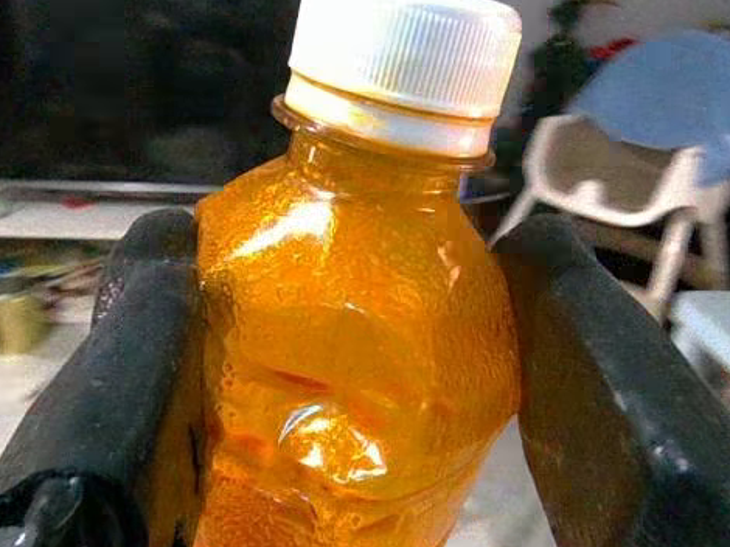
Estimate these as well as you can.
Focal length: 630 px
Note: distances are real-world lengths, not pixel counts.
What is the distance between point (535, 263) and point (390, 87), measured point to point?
Best guess: 0.032m.
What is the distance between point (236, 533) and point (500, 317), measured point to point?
Best guess: 0.047m.
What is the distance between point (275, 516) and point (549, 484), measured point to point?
Best guess: 0.035m.
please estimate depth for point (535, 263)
0.085m or so.
